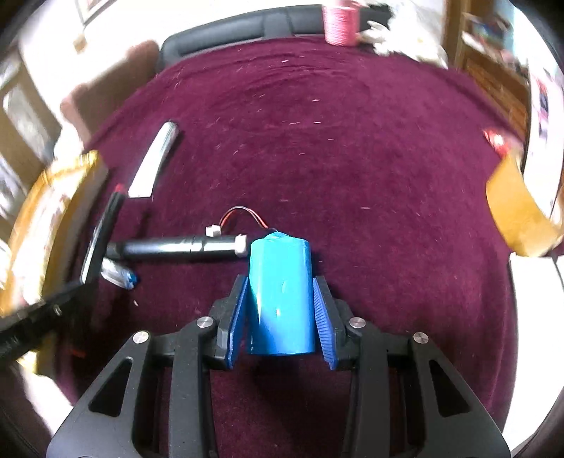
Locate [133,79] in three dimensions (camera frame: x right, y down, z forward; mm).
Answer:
(-1050, -1081, 1004)

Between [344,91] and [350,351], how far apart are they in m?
0.301

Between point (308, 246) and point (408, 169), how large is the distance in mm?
124

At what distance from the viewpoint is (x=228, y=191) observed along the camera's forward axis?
0.583 feet

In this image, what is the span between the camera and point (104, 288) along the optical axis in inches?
5.74

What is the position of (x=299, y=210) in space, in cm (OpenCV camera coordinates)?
(1.5, -1.5, 15.9)

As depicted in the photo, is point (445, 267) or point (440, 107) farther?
point (440, 107)

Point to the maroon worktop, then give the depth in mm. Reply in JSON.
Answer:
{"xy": [353, 159], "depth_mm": 178}

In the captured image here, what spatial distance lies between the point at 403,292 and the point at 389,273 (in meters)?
0.016

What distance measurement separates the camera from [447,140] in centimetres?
18.0

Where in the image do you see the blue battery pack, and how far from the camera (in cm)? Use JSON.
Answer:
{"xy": [280, 292], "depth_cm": 10.7}

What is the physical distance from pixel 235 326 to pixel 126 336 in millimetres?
120

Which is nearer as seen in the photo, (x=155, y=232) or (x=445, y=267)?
(x=445, y=267)

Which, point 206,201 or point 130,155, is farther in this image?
point 130,155

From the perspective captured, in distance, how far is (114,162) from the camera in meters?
0.246

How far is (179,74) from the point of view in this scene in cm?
41.4

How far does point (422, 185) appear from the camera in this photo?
155mm

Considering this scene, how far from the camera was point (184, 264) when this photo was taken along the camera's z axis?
14.9cm

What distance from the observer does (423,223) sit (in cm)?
13.9
